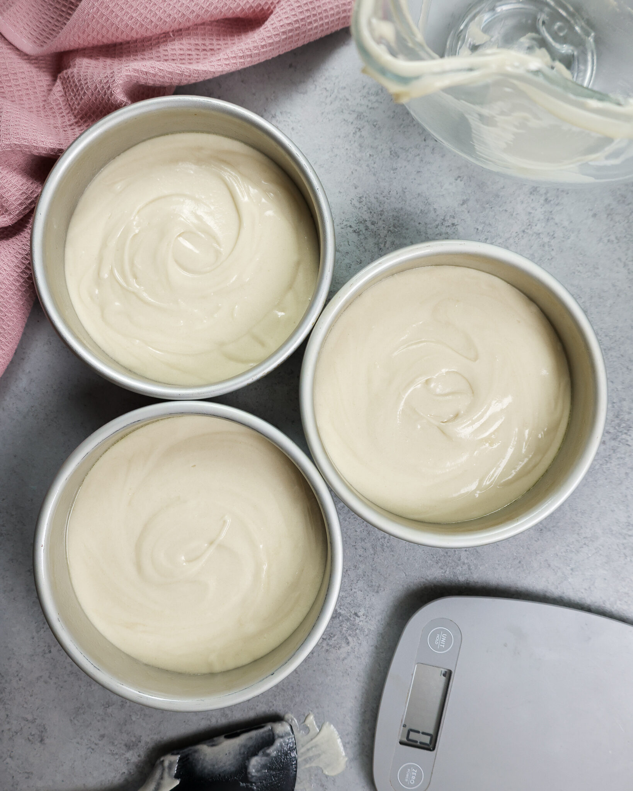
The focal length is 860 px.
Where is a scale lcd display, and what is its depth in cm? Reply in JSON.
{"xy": [425, 706], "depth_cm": 50.3}
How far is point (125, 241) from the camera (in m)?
0.467
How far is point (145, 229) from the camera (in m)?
0.467
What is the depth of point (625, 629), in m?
0.495
